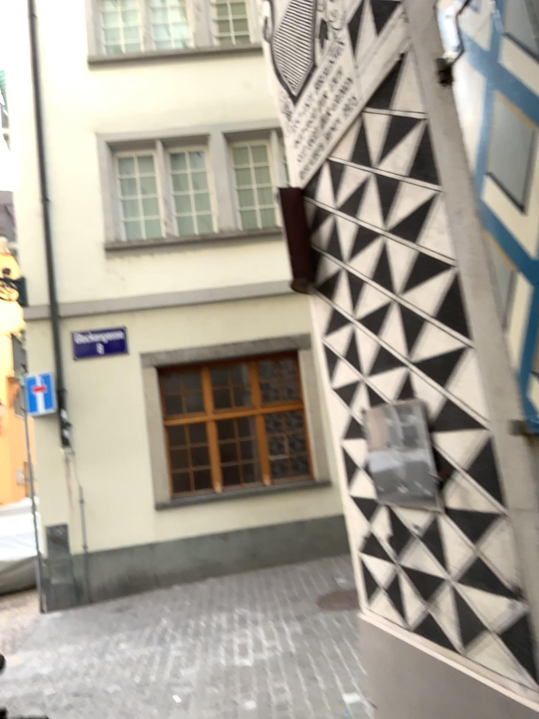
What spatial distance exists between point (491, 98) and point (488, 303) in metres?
0.58

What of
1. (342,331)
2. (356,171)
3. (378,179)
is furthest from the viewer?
(342,331)

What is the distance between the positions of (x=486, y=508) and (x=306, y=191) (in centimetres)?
185

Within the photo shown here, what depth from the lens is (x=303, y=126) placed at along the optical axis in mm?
3061

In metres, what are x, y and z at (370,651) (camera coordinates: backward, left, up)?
(-2.83, -0.47, -1.37)

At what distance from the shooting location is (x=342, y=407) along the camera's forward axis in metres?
2.99

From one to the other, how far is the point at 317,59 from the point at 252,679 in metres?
3.93

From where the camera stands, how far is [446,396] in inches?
82.5

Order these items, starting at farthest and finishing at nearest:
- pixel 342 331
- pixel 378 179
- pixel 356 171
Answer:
pixel 342 331 → pixel 356 171 → pixel 378 179

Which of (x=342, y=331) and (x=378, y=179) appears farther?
(x=342, y=331)

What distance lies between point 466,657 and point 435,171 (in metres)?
1.68

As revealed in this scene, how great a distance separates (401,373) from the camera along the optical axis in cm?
238

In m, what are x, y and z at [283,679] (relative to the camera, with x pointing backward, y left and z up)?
(-4.16, -0.09, -2.21)

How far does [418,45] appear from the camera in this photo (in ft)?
6.74

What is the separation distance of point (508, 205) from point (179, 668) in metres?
4.31

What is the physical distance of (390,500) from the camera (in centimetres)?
256

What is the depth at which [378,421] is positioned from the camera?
2590mm

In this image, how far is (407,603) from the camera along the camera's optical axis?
2.49m

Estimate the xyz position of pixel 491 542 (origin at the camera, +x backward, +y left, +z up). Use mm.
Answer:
(-1930, -702, -587)

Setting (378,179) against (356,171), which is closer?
(378,179)

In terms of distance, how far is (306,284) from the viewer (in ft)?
10.2

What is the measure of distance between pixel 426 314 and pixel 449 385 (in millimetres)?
268
